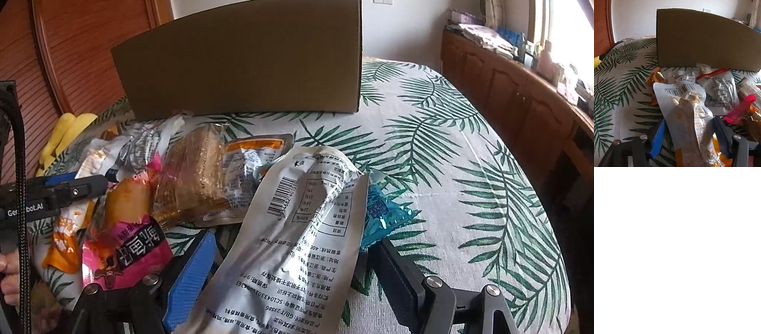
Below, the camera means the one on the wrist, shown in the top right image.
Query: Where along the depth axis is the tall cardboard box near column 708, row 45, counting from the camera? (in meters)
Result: Approximately 0.17 m.
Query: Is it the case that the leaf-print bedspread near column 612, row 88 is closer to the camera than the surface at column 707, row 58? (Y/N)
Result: Y
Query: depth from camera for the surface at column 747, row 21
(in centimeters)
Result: The surface at column 747, row 21 sits about 144 cm away.
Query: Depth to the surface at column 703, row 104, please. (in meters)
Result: It's roughly 0.11 m from the lens.
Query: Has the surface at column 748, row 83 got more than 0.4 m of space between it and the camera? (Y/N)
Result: N
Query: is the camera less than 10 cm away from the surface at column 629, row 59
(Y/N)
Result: N
